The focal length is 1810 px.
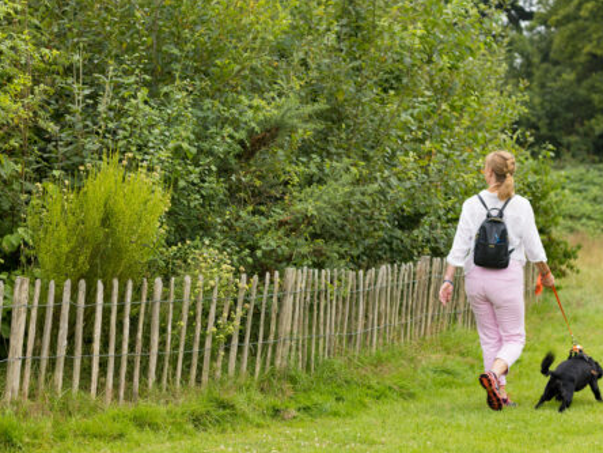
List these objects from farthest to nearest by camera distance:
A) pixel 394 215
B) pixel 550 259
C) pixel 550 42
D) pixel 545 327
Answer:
pixel 550 42 > pixel 550 259 > pixel 545 327 > pixel 394 215

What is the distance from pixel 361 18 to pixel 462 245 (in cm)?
750

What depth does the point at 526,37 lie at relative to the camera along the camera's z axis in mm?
72205

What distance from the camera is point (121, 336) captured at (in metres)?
14.8

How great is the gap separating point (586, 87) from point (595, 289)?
111ft

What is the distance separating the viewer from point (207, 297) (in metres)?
14.6

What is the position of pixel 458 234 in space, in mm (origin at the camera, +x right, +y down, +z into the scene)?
(1299, 67, 15011)

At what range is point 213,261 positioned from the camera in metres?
15.2

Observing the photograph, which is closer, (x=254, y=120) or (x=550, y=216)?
(x=254, y=120)

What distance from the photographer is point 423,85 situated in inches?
886

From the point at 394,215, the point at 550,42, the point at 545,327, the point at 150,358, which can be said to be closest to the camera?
the point at 150,358

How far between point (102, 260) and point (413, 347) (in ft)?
19.7

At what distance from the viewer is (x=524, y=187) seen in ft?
90.3

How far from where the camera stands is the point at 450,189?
21.6 meters

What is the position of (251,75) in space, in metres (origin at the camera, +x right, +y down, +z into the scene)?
(-0.52, -1.59, 19.13)

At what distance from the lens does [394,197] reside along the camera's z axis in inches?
767

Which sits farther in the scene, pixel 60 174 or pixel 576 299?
pixel 576 299

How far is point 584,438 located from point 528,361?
274 inches

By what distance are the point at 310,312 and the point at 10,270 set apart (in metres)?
2.88

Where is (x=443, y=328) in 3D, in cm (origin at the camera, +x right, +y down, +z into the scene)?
(167, 120, 2138)

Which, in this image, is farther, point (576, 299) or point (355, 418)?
point (576, 299)

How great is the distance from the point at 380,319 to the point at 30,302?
17.9 feet

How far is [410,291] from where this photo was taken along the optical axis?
63.7 ft
